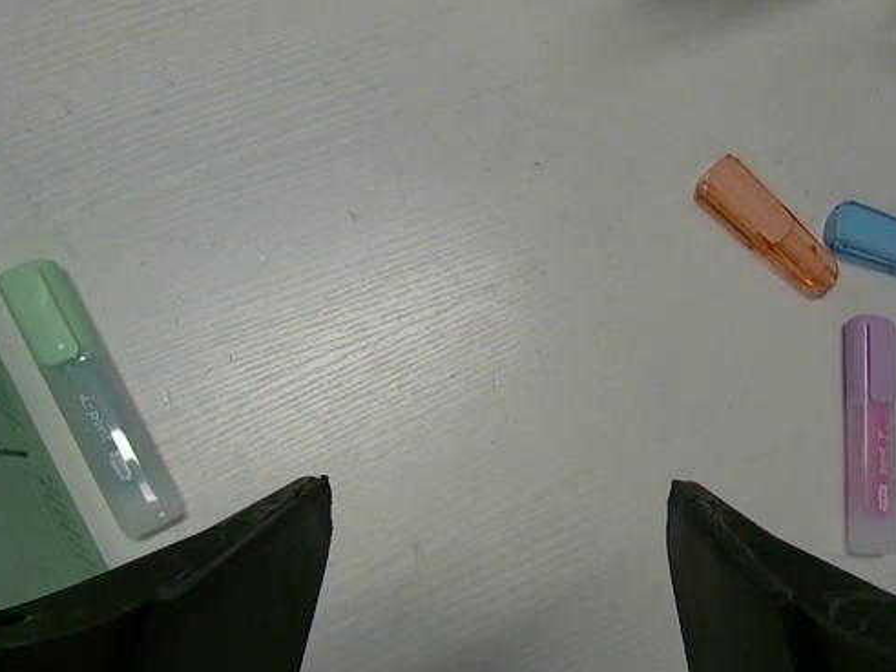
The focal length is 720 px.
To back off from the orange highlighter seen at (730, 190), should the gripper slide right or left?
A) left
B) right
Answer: A)
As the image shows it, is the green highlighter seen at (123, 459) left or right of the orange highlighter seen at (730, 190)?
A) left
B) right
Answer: A)
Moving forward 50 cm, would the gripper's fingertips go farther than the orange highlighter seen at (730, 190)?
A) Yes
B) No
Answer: A)
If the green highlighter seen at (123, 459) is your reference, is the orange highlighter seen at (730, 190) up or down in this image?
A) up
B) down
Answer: A)
